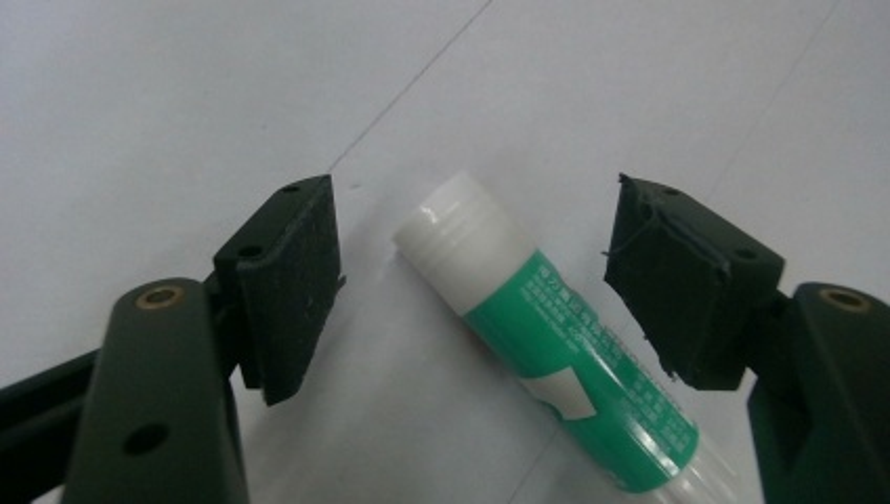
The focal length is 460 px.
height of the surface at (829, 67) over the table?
Its height is 0 millimetres.

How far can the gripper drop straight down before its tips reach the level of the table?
The tips are 21 millimetres up.

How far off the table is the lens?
It's 124 millimetres up.

